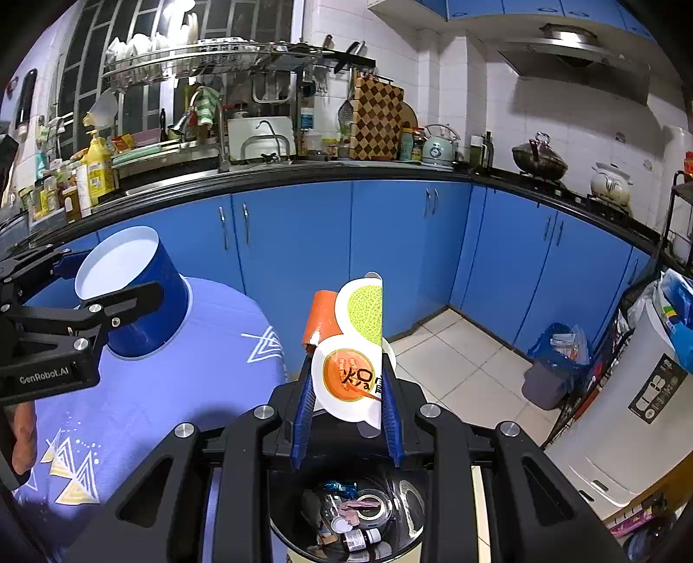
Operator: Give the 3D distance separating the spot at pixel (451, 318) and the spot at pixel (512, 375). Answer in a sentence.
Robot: The straight-line distance between the spot at pixel (451, 318) and the spot at pixel (512, 375) is 49.0 cm.
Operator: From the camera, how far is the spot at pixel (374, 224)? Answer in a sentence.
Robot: The distance from the camera to the spot at pixel (374, 224) comes out to 87.9 cm.
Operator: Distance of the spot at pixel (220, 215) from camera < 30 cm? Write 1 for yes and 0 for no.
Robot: 0
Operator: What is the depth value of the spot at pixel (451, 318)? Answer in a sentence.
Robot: The estimated depth of the spot at pixel (451, 318) from the camera is 140.8 cm.
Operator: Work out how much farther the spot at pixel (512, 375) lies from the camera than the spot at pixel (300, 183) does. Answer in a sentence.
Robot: The depth offset of the spot at pixel (512, 375) relative to the spot at pixel (300, 183) is 34.1 cm.
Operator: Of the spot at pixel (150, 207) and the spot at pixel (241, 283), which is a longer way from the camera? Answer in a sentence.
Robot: Looking at the spot at pixel (150, 207) and the spot at pixel (241, 283), the one further back is the spot at pixel (241, 283).
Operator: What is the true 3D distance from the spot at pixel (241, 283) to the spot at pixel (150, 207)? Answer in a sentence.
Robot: The spot at pixel (150, 207) lies at a distance from the spot at pixel (241, 283) of about 33.6 cm.
